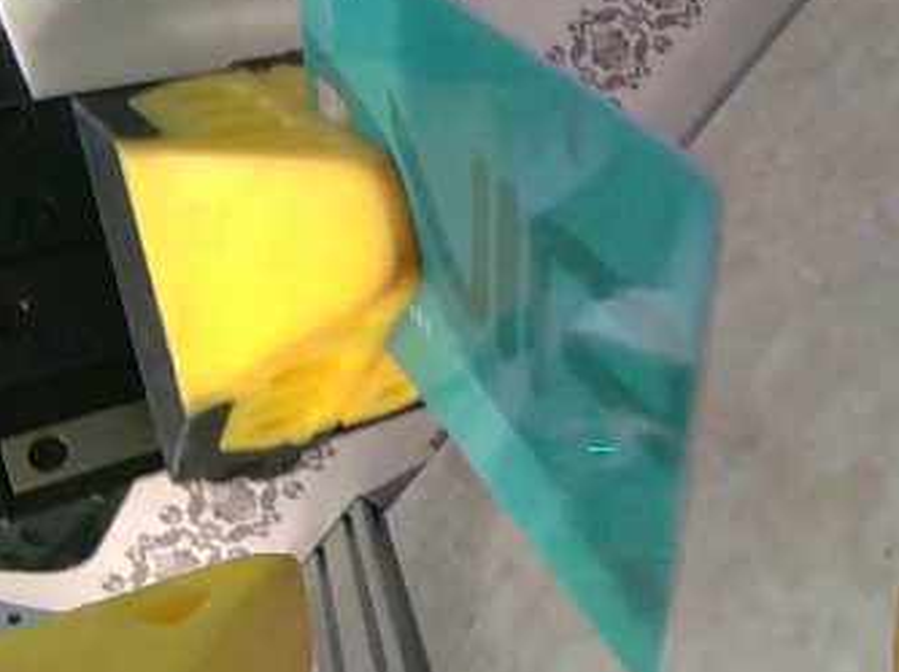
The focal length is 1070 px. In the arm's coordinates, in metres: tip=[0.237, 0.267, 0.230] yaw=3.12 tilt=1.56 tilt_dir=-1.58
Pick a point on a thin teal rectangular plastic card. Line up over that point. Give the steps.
Thin teal rectangular plastic card: pixel (522, 282)
Where the gripper would land: below the image
Error right in the image ~ 0.008 m
Error up in the image ~ 0.023 m
Image right, in the arm's axes = (cos(yaw), sin(yaw)) = (cos(3.12), sin(3.12)) = (-1.000, 0.022)
Image up, in the arm's axes = (-sin(yaw), cos(yaw)) = (-0.022, -1.000)
Move = error right * image right + error up * image up = 0.008 * (-1.000, 0.022) + 0.023 * (-0.022, -1.000) = (-0.009, -0.023) m
Goal = tip + move = (0.237, 0.267) + (-0.009, -0.023) = (0.228, 0.244) m
Distance to move = sqrt((-0.009)**2 + (-0.023)**2) = 0.025 m
Lined up to begin with (within 0.02 m)? 0.025 >= 0.02, so no
